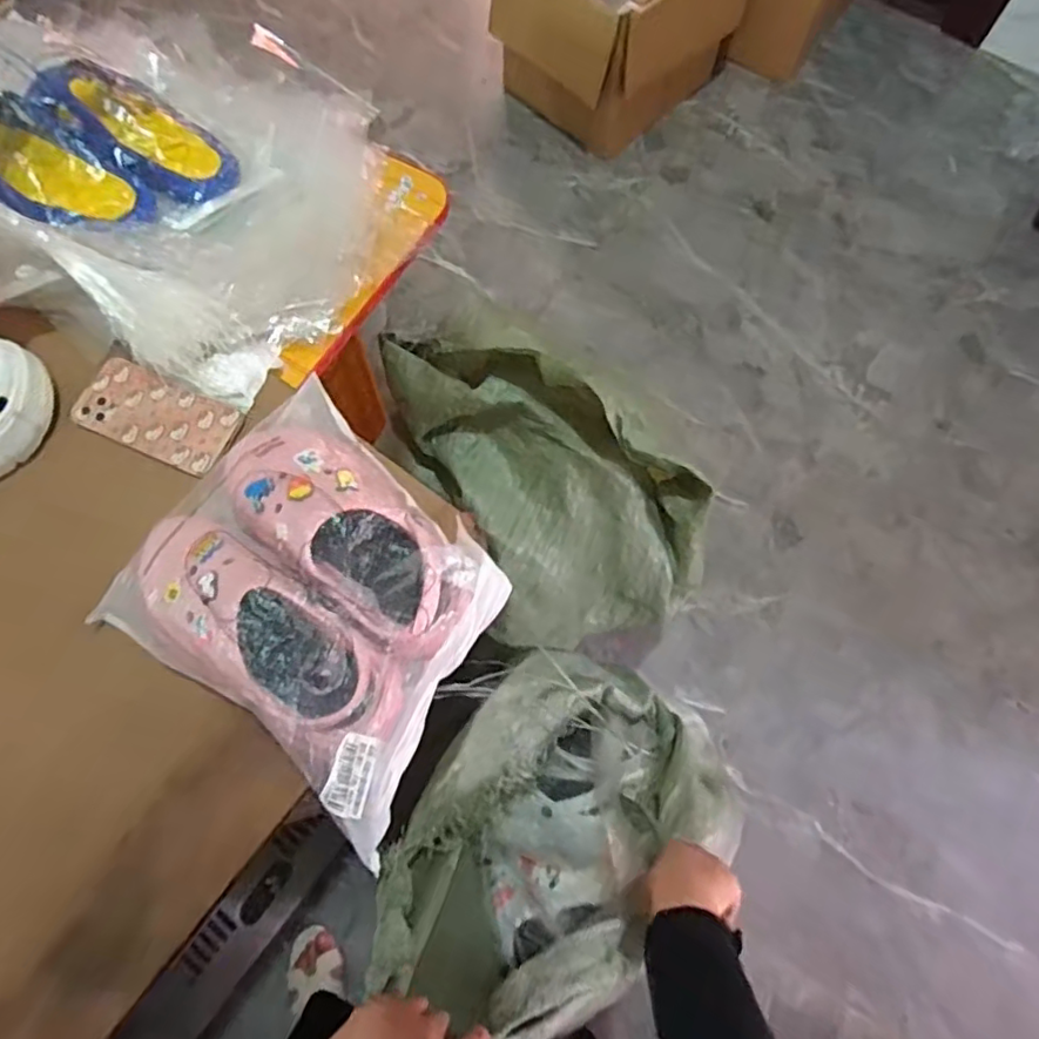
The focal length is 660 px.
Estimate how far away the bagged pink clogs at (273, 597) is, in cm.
57.1
